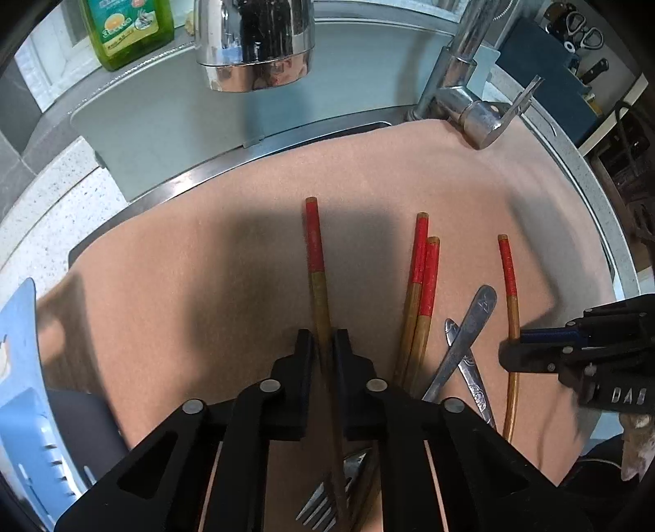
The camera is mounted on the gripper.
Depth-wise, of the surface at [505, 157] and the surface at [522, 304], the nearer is the surface at [522, 304].
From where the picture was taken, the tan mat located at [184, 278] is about 0.129 m away.
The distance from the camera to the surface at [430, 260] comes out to 0.138 m.
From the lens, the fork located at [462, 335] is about 0.130 m away.
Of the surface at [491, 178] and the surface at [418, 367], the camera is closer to the surface at [418, 367].
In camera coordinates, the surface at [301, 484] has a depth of 0.099 m.
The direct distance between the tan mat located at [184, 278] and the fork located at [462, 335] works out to 0.166 m.
